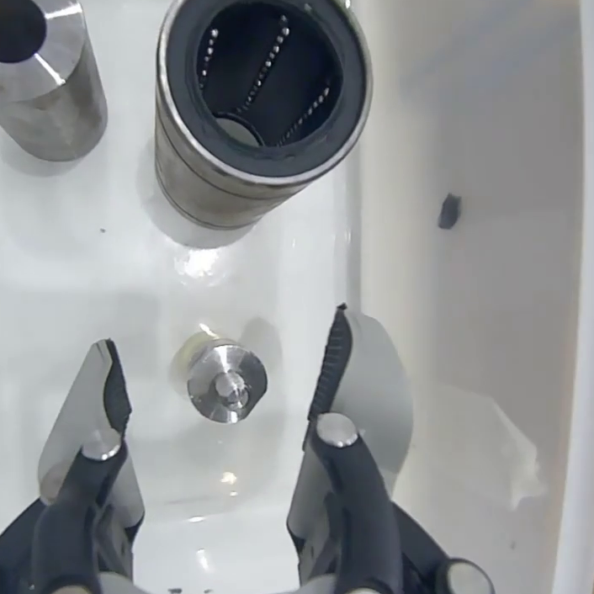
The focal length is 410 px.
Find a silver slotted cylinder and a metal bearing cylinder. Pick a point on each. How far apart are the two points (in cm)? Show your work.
Silver slotted cylinder: pixel (8, 23), depth ≈ 10.1 cm
Metal bearing cylinder: pixel (262, 60), depth ≈ 10.5 cm
Difference in the image plane ≈ 6.7 cm
Depth difference = 10.5 - 10.1 = 0.4 cm
Distance = √(difference in the image plane² + depth difference²) = √(6.7² + 0.4²) = 6.7 cm
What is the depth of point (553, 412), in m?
0.09
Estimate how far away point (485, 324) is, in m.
0.11
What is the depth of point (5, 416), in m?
0.16
